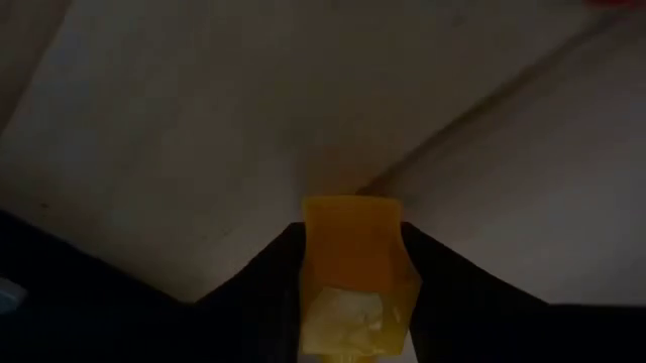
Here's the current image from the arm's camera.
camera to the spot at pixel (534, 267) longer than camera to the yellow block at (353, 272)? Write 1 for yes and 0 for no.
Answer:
1
